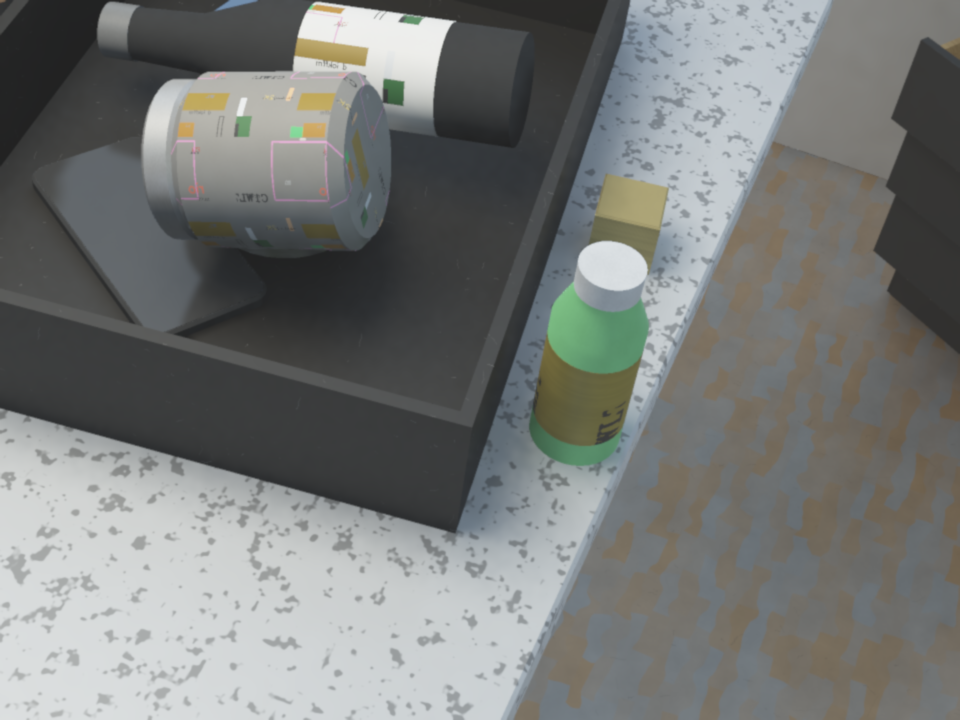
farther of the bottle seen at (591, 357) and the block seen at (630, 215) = block
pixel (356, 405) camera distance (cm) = 65
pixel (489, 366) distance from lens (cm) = 66
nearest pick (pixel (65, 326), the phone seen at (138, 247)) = pixel (65, 326)
